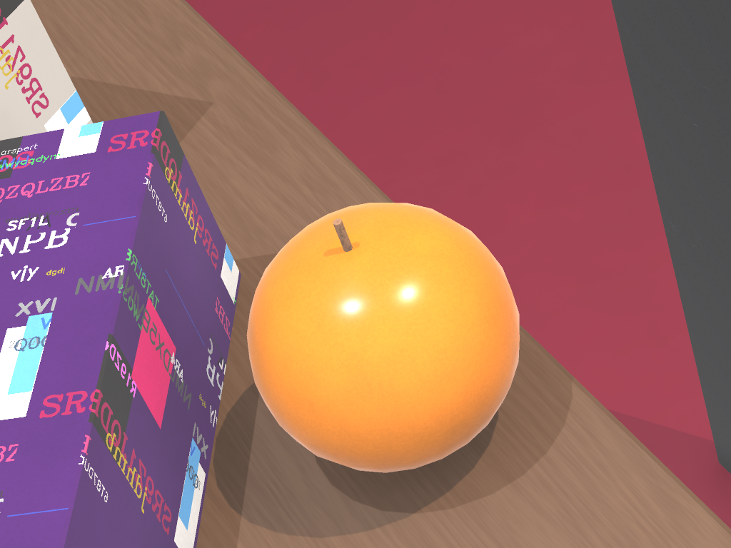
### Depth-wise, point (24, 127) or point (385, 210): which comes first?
point (385, 210)

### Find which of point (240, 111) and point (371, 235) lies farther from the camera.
point (240, 111)

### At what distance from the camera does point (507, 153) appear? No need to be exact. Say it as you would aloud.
one thousand seven hundred twenty-two millimetres

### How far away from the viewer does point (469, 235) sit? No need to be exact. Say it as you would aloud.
four hundred ninety-two millimetres

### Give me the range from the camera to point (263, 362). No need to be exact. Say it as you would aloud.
four hundred eighty-three millimetres

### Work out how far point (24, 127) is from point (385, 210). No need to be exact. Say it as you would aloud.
one hundred sixty-eight millimetres

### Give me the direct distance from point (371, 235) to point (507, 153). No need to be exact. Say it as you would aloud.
one thousand two hundred fifty-four millimetres

